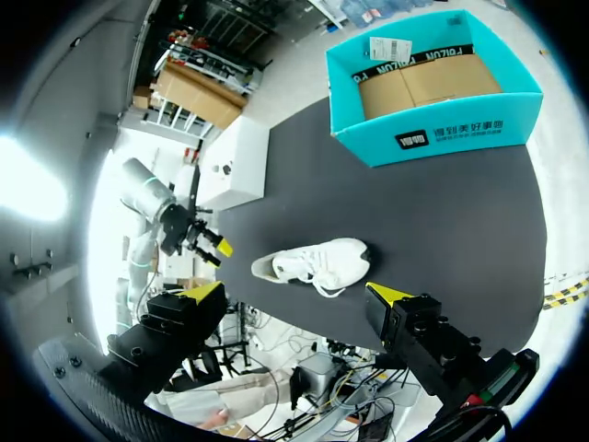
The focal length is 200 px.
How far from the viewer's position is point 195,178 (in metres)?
1.658

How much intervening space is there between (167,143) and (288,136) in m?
5.156

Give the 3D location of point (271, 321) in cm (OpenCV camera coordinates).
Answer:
(-23.0, 101.2, 167.1)

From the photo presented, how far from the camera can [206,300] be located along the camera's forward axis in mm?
86

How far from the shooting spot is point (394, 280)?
0.338 meters

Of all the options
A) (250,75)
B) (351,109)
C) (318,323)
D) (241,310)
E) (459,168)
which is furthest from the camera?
(250,75)

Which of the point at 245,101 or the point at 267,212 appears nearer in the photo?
the point at 267,212

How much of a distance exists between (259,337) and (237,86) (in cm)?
378.0

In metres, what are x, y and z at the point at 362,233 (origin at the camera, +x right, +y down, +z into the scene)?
(0.147, 0.037, 0.409)

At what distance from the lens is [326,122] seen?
0.536 m

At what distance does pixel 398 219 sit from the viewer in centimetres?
35.3

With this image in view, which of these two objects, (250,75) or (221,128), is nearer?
(250,75)

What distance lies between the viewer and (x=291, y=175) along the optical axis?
1.997ft

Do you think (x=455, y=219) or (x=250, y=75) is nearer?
(x=455, y=219)

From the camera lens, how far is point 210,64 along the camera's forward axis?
2329 millimetres

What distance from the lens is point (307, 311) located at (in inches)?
18.76

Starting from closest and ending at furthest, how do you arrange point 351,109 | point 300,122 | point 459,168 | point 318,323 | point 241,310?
1. point 459,168
2. point 351,109
3. point 318,323
4. point 300,122
5. point 241,310

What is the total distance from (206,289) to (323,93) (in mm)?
2080

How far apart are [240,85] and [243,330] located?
12.298 ft

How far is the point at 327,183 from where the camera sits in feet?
1.644

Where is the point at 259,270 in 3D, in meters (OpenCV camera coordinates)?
(-0.091, 0.140, 0.489)

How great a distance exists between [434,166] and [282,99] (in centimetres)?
237.2

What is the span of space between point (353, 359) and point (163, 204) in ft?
4.069
